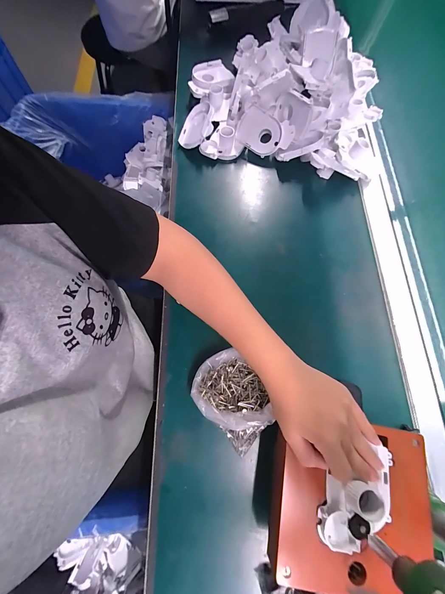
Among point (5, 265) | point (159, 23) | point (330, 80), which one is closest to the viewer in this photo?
point (5, 265)

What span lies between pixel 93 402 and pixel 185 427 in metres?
0.13

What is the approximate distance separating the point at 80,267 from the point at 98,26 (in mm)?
1114

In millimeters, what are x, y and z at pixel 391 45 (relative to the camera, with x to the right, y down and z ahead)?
(475, -707, 730)

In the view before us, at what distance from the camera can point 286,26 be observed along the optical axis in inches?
22.31

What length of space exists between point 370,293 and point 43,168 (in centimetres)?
44.7

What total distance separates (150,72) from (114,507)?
1334 millimetres

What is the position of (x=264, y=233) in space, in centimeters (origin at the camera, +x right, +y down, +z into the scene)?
(7.3, -11.1, 45.3)

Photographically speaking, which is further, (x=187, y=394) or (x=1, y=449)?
(x=187, y=394)

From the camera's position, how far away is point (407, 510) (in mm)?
261

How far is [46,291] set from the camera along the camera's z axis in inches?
9.16

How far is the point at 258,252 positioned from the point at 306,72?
34.4 cm

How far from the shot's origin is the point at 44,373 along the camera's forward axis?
0.748ft

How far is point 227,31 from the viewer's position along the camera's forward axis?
0.57 metres

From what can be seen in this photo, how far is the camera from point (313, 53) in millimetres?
490

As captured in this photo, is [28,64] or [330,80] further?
[28,64]

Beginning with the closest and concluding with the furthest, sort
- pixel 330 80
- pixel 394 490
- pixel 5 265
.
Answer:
pixel 5 265 < pixel 394 490 < pixel 330 80

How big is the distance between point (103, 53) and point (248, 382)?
1254mm

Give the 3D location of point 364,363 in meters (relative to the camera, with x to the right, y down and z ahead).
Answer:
(0.205, 0.097, 0.375)

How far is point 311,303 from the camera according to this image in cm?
40.8

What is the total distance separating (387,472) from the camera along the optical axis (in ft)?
0.89

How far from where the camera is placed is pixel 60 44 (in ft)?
3.24

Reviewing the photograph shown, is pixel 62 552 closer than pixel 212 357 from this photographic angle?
No
